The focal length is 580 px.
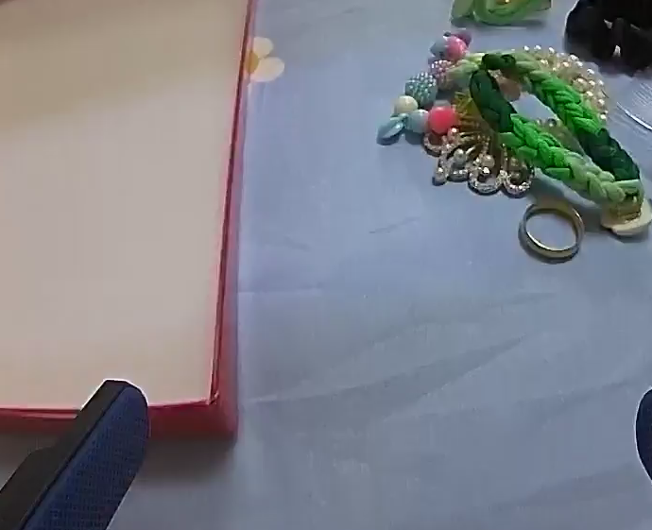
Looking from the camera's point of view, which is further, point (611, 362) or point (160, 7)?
point (160, 7)

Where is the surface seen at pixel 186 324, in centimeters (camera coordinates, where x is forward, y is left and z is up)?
(19.0, 4.7, -2.0)

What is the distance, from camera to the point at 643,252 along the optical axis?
0.187m

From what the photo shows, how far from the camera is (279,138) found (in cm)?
22.9

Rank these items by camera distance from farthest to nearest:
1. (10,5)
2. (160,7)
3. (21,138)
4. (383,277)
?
1. (10,5)
2. (160,7)
3. (21,138)
4. (383,277)

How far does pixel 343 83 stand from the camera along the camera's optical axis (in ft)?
0.797

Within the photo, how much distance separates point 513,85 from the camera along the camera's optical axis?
0.214 metres

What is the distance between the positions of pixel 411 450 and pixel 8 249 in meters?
0.173

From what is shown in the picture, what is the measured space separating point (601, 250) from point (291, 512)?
5.32 inches

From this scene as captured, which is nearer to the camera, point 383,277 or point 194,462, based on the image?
point 194,462

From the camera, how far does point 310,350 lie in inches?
7.15

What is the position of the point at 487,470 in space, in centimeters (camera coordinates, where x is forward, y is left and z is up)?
(15.6, -4.5, -6.0)

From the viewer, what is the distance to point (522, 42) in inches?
9.85

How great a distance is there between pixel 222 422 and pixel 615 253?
14.3 centimetres

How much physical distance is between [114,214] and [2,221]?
2.23 inches

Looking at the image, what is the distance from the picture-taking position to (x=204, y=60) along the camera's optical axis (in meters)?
0.259

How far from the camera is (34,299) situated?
0.202m

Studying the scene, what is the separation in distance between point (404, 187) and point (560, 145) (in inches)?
2.35

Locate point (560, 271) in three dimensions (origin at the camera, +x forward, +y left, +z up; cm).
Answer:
(18.7, -7.9, -0.3)

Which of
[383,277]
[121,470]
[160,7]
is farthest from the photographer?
[160,7]

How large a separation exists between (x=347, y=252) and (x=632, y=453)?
0.114 m

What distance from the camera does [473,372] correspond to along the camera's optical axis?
17.2cm

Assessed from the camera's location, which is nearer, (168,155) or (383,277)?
(383,277)
